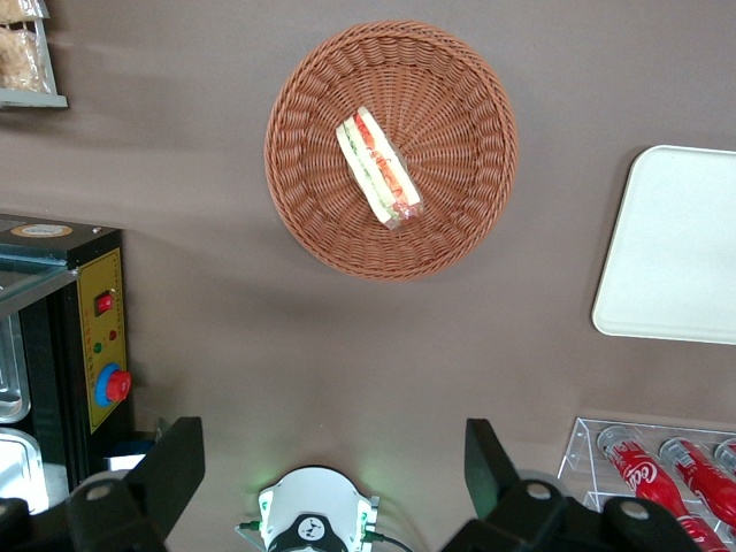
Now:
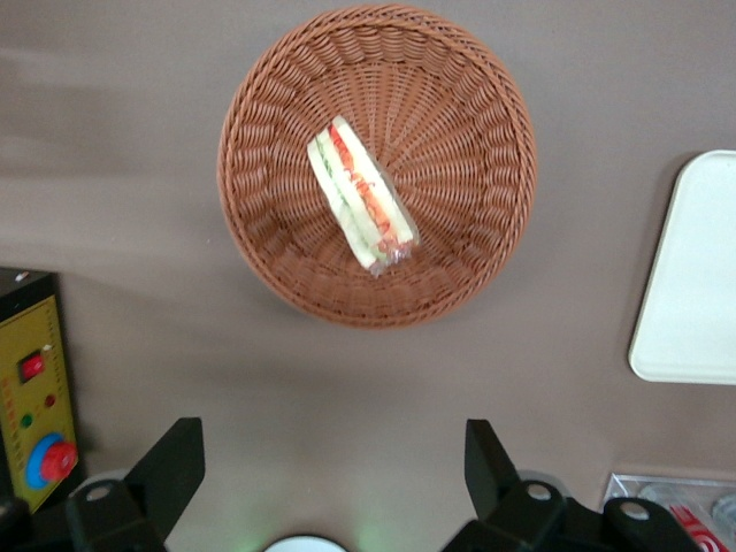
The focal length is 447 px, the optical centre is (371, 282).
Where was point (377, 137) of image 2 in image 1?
[392, 124]
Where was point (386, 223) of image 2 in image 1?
[400, 189]
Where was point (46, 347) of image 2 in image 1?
[112, 290]
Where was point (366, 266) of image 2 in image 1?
[383, 222]
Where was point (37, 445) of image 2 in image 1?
[103, 370]
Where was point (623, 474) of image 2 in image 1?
[587, 418]
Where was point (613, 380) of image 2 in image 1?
[579, 334]
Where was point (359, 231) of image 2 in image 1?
[378, 195]
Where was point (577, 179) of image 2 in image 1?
[552, 165]
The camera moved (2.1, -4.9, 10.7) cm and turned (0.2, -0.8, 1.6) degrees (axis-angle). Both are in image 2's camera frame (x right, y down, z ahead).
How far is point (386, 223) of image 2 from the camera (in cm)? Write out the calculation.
In image 1: (400, 189)
Lens distortion: small
Corrected for the turn = (400, 189) rotated by (-0.2, 0.8, -1.6) degrees = (404, 190)
Disparity in y = 190 − 223 = -33 px
Pixels from centre = 190 − 282 = -92 px
Depth = (focal length × move down − pixels from centre × move ahead) ÷ disparity = (447 × (-4.9) − (-92) × 10.7) ÷ (-33) = (-2190.3 − (-984.4)) ÷ (-33) = -1205.9 ÷ (-33) = 36.5 cm
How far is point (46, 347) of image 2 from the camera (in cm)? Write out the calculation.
In image 1: (112, 290)
Lens distortion: small
Corrected for the turn = (112, 290) rotated by (-0.2, 0.8, -1.6) degrees = (121, 299)
Disparity in x = 121 − 46 = 75 px
Pixels from centre = 121 − 371 = -250 px
Depth = (focal length × move right − pixels from centre × move ahead) ÷ disparity = (447 × 2.1 − (-250) × 10.7) ÷ 75 = (938.7 − (-2675)) ÷ 75 = 3613.7 ÷ 75 = 48.2 cm
